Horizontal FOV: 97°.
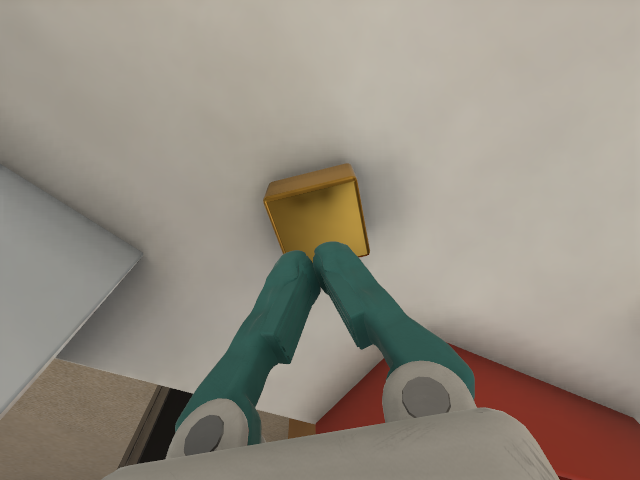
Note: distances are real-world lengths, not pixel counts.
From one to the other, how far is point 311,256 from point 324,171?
0.050 meters

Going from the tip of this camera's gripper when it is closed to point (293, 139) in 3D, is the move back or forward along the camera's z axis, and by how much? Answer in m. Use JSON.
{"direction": "forward", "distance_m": 0.037}

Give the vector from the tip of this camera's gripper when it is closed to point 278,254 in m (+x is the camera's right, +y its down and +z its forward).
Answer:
(-0.028, -0.001, 0.077)

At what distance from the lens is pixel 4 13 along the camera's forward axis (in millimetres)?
127

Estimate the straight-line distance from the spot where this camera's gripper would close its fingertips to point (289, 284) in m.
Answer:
0.022

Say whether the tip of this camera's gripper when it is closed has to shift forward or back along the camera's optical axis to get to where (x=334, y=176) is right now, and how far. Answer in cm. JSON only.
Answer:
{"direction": "forward", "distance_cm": 2.8}

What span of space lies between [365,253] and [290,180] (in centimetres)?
6.2

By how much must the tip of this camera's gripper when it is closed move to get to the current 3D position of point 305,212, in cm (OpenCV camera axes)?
(-0.6, -2.6, 3.0)

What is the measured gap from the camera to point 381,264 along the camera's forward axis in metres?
0.207

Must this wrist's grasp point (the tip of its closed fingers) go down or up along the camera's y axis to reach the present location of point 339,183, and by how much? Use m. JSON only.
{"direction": "up", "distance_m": 0.040}

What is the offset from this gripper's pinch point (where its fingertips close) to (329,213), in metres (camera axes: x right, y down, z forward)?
(0.007, -0.026, 0.031)

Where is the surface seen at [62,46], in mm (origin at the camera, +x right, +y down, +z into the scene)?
(-123, -93, 134)

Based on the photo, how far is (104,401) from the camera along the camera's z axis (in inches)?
62.05

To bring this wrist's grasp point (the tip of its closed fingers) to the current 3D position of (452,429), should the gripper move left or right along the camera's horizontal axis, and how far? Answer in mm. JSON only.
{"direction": "right", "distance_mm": 20}

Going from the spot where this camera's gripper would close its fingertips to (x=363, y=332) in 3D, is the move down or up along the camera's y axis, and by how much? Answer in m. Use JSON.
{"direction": "down", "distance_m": 0.017}

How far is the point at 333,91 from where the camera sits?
5.80 inches

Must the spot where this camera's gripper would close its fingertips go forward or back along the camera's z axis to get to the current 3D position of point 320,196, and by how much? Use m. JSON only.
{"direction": "forward", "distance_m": 0.026}

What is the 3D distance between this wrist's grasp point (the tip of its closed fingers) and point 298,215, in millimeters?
41

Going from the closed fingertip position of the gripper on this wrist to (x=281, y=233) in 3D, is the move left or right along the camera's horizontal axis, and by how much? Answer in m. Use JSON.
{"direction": "left", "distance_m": 0.020}

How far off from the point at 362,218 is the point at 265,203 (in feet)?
0.176
